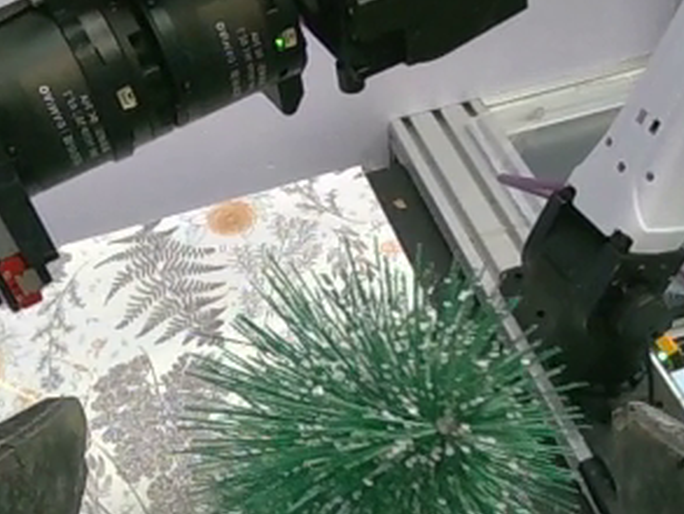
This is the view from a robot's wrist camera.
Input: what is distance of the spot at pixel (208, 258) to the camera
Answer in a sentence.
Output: Relative to the camera, the spot at pixel (208, 258) sits at a depth of 754 mm.
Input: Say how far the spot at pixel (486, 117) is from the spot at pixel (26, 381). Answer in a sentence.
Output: A straight line from the spot at pixel (486, 117) to the spot at pixel (26, 381) would be 462 mm long.
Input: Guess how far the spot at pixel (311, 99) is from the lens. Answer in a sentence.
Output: By my estimate, the spot at pixel (311, 99) is 810 mm from the camera.
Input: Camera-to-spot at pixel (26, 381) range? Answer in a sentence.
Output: In this image, the depth of the spot at pixel (26, 381) is roughly 679 mm.
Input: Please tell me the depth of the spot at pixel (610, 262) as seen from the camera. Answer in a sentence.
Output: Seen from the camera, the spot at pixel (610, 262) lies at a depth of 522 mm.
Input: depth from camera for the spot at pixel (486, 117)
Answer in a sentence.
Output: The spot at pixel (486, 117) has a depth from the camera of 846 mm.
